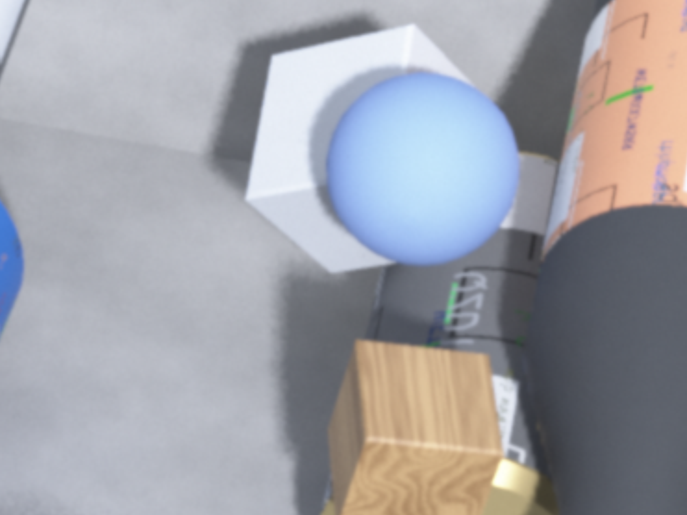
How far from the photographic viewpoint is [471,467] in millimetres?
517

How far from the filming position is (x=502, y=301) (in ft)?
1.95

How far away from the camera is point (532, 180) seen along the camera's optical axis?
0.63 m

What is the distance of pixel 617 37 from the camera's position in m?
0.59

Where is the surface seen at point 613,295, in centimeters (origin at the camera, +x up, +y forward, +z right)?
(-0.8, 53.0, 5.6)

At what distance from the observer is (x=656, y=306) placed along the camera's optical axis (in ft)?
1.73

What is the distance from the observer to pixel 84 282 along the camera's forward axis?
0.69 meters

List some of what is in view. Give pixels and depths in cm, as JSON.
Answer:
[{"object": "cube", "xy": [413, 441], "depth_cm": 51.1}, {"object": "ball", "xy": [423, 169], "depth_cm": 54.0}, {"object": "bottle", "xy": [674, 288], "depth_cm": 52.7}]

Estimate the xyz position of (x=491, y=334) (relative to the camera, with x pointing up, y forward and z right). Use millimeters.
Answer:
(-18, 585, 34)

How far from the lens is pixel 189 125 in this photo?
73.3cm

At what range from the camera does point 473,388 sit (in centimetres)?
52.7
